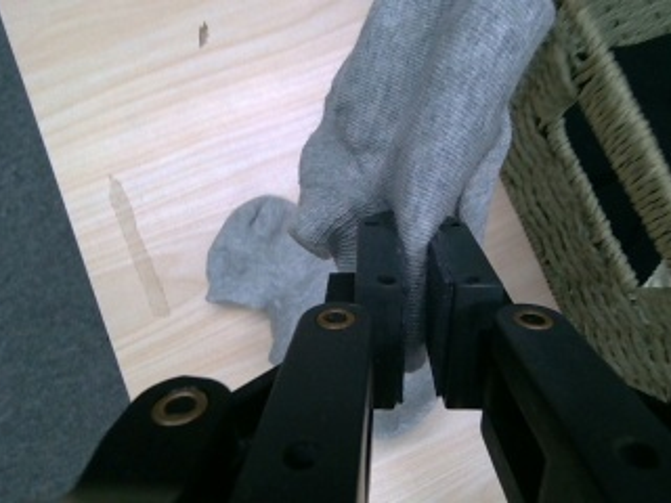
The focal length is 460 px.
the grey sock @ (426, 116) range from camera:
10 cm
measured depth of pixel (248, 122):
28 cm
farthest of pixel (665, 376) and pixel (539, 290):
pixel (539, 290)
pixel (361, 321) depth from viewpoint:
8 cm
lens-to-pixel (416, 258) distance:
10 cm
